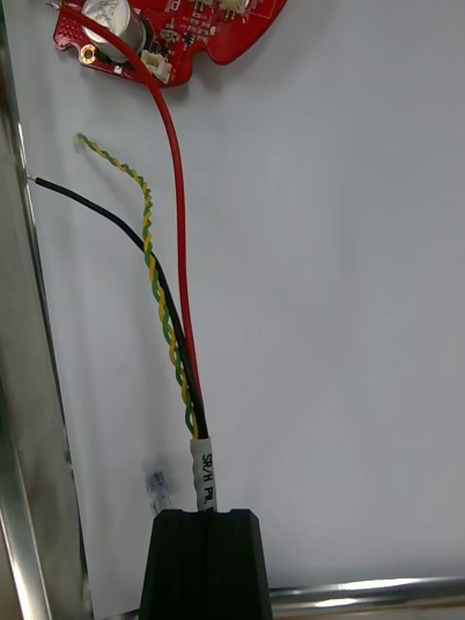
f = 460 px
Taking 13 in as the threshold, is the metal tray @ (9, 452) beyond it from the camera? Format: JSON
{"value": false}
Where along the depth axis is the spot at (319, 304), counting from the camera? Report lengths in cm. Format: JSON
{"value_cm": 17.1}
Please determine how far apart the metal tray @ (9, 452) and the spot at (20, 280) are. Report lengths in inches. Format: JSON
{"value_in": 2.3}
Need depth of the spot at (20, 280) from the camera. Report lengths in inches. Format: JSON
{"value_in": 6.2}
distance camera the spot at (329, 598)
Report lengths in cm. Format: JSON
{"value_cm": 18.8}
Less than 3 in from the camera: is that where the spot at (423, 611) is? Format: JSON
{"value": false}
